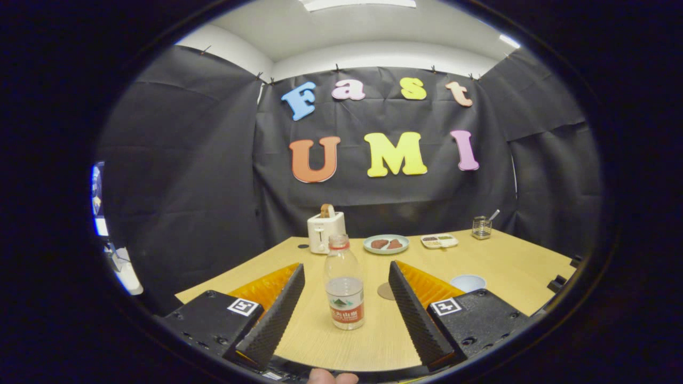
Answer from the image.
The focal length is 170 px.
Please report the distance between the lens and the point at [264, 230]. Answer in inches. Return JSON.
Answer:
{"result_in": 39.7}
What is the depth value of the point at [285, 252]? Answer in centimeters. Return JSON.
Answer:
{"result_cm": 68.5}
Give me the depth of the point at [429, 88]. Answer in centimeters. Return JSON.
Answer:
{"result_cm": 94.4}
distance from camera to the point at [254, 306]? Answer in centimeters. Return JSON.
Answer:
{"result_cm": 6.8}
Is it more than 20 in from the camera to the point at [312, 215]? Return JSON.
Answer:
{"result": true}
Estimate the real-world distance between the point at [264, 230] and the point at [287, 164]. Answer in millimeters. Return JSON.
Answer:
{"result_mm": 493}
